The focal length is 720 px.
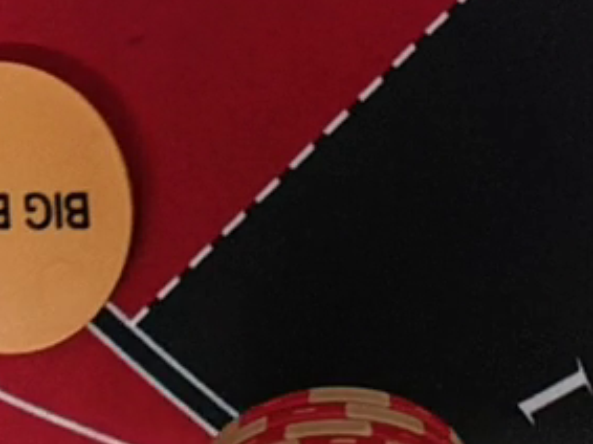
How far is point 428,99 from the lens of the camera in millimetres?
111

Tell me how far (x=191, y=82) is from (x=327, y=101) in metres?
0.022

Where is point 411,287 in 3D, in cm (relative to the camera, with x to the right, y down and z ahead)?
(1.9, 1.1, 11.5)

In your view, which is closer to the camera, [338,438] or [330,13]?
[338,438]

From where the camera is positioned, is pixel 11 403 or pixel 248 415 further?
pixel 11 403

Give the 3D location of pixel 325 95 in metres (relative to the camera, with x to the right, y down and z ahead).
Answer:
(0.005, -0.020, 0.111)

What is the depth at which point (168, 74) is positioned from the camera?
111 millimetres

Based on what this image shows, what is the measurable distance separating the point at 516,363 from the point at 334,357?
0.101ft

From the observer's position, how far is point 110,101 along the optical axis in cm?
11.2

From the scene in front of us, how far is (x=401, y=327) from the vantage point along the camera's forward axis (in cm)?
11.5

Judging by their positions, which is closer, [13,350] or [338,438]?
[338,438]

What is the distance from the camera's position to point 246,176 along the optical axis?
113 millimetres

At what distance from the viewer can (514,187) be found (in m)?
0.112

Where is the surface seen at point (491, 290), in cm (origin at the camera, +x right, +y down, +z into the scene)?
(3.2, 1.2, 11.4)

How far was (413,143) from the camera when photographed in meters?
0.112

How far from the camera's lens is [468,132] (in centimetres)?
11.1

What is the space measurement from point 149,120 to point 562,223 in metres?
0.069

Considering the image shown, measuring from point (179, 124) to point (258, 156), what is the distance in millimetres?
14

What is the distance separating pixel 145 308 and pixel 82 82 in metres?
0.038

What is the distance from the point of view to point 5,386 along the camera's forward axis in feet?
0.389

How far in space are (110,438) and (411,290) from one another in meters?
0.058
